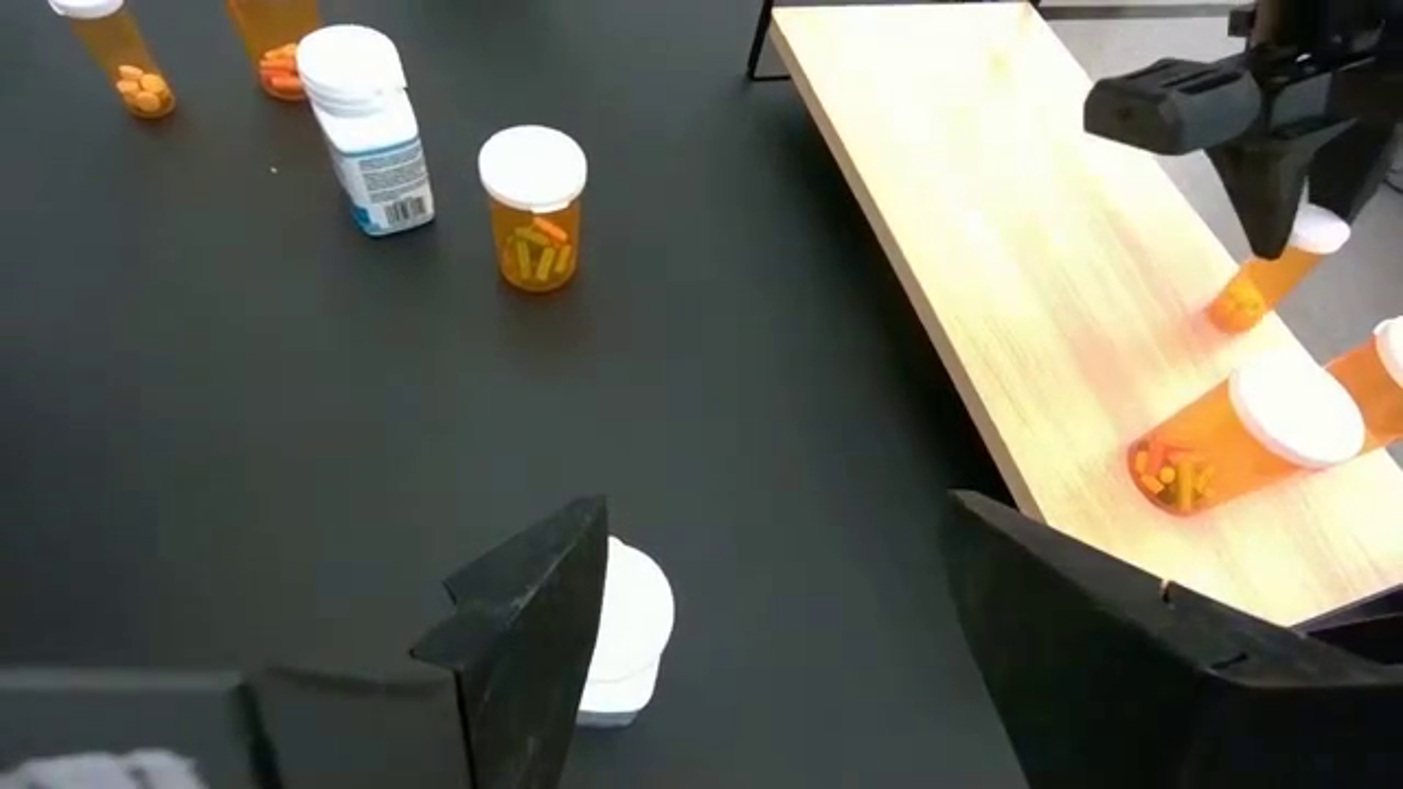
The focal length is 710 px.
Q: If the white bottle at (347, 55) were shoved sideways into the white-capped orange pill bottle at (1274, 426), which side of the white bottle at (347, 55) would take the hit, left or right, as the camera sees it?
(A) left (B) right
A: B
Q: If I flick the white-capped orange pill bottle at (1274, 426) sideways toward whichever left-or-right border of the image is closest, does it go left or right?
(A) left (B) right
A: B
Q: Which vertical edge of the picture, left or right, is furthest from the white bottle at (347, 55)?
(A) left (B) right
A: B
